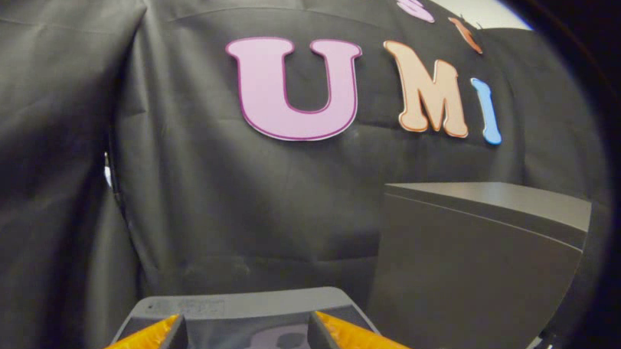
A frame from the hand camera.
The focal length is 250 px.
1. Pixel (449, 148): how much farther than pixel (415, 293)?
Options: 39.7 centimetres | 14.1 centimetres | 23.6 centimetres
39.7 centimetres
2. Check whether the distance from the camera to the grey top-loading washing machine located at (243, 305) exceeds 61 centimetres.
Options: Yes | No
No
3. How far off is pixel (434, 119) from whoever took this picture?
Options: 33.8 centimetres | 115.3 centimetres | 62.4 centimetres
62.4 centimetres
4. In this image, is pixel (220, 40) over 80 centimetres away from the camera?
Options: Yes | No
No
5. Work out how far pixel (415, 293) is from the grey top-loading washing machine located at (243, 305).
Options: 23.7 centimetres | 41.1 centimetres | 7.9 centimetres | 13.7 centimetres
23.7 centimetres
6. Camera-to-pixel (308, 34) range?
Options: 94.4 centimetres | 29.7 centimetres | 53.0 centimetres
53.0 centimetres
